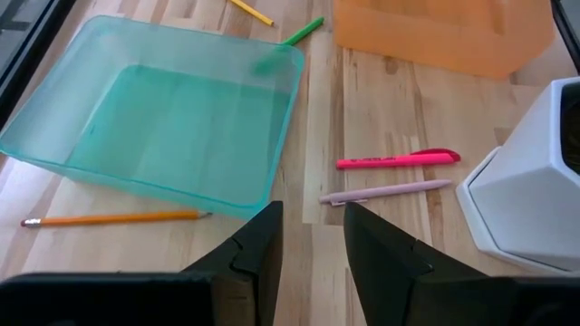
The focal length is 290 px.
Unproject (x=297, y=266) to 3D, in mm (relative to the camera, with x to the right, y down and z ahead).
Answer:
(6, 99, 285)

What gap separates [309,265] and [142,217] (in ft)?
0.581

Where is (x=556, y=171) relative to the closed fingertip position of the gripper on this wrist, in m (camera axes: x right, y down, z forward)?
(0.152, -0.015, 0.068)

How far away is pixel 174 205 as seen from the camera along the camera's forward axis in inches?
12.18

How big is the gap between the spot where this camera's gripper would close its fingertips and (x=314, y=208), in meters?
0.202

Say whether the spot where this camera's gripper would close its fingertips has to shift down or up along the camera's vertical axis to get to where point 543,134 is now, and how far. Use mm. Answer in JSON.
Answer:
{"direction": "up", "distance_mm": 40}

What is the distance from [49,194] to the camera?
12.28 inches

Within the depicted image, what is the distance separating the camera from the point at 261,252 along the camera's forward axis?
68mm

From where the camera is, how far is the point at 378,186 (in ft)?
1.052

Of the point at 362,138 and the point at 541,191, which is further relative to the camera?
the point at 362,138

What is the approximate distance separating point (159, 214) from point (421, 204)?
0.902ft

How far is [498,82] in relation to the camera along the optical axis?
1.252 ft

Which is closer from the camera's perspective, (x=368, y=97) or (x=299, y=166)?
(x=299, y=166)

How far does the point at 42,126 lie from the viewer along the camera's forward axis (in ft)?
0.993

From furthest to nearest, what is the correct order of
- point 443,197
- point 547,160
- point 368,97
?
point 368,97 > point 443,197 > point 547,160

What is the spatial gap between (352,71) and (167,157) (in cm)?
25.7

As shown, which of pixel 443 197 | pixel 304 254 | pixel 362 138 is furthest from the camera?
pixel 362 138

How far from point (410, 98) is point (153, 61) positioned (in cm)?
33.6

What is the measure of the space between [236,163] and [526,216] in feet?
0.880

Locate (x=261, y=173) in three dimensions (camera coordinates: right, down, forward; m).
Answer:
(-0.034, 0.009, 0.325)

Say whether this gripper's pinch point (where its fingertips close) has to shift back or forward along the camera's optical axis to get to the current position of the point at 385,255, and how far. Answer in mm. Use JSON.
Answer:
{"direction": "back", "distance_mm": 39}

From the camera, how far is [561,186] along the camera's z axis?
180 mm

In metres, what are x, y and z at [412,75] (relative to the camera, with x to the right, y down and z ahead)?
(0.160, -0.119, 0.386)

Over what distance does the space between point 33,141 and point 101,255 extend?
13.6 centimetres

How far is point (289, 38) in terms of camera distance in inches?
15.85

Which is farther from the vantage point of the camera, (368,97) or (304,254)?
(368,97)

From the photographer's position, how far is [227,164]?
0.329m
